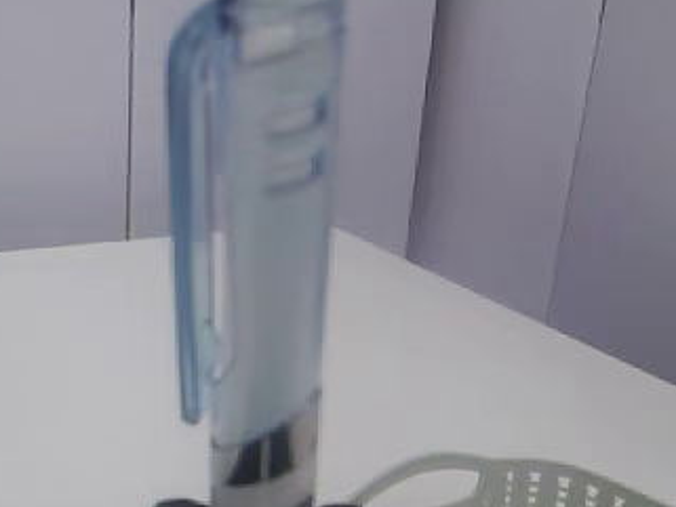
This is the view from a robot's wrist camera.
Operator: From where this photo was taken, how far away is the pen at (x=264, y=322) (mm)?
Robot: about 95 millimetres
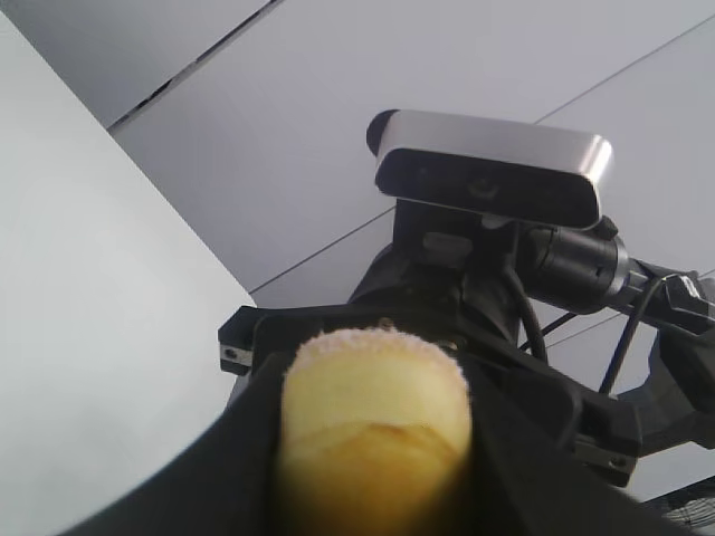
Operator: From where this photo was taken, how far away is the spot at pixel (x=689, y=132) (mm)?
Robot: about 809 millimetres
